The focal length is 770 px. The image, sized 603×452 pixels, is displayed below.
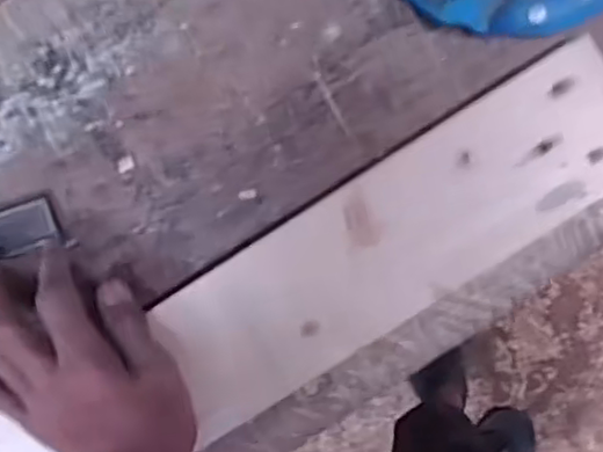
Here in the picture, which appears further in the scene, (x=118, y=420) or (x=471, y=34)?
(x=471, y=34)

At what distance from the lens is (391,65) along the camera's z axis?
0.51 m

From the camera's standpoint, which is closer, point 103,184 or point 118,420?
point 118,420

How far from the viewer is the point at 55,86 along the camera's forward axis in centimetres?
51.5

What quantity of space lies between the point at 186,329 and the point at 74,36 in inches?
7.90

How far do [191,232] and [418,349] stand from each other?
0.17 metres

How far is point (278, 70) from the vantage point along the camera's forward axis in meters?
0.51

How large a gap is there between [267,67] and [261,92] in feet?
0.05

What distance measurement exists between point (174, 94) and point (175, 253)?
0.10 metres

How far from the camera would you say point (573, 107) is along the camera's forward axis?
19.45 inches

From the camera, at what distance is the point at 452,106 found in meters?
0.52

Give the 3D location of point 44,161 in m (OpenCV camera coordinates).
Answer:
(-0.168, -0.041, 0.517)

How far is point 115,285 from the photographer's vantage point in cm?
49.3

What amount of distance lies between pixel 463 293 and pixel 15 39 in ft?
1.10

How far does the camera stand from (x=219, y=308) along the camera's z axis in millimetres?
493

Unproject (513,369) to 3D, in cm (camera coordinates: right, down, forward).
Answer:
(34.6, 23.4, 122.7)

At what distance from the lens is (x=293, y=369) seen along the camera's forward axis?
502 millimetres

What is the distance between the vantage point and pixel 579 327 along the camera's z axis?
121.6cm

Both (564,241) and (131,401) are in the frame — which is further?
(564,241)

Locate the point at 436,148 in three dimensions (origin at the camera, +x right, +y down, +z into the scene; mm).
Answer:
(86, -48, 493)
